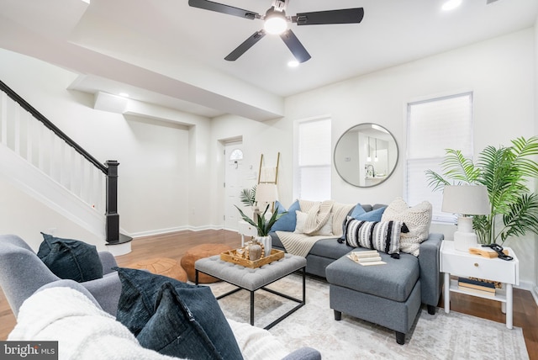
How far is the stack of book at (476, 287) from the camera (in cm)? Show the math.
Edge pixels: (457, 280), (495, 289)
Physical size ≈ 35.7 cm
Size in the image = √((495 - 457)² + (289 - 280)²) = 39 px
Focal length ≈ 250 px
Distance = focal length × physical size / size in the image = 250 × 35.7 / 39 = 228.8 cm
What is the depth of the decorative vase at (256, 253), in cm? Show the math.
Edge pixels: (255, 244), (255, 260)
Physical size ≈ 15.4 cm
Size in the image = 260 - 244 = 16 px
Distance = focal length × physical size / size in the image = 250 × 15.4 / 16 = 240.6 cm
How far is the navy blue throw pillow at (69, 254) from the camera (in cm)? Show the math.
Edge pixels: (37, 252), (102, 266)
Physical size ≈ 40.5 cm
Size in the image = √((102 - 37)² + (266 - 252)²) = 66 px
Distance = focal length × physical size / size in the image = 250 × 40.5 / 66 = 153.4 cm
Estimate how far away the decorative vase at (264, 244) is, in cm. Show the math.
Edge pixels: (263, 236), (263, 257)
Physical size ≈ 20.3 cm
Size in the image = 257 - 236 = 21 px
Distance = focal length × physical size / size in the image = 250 × 20.3 / 21 = 241.7 cm
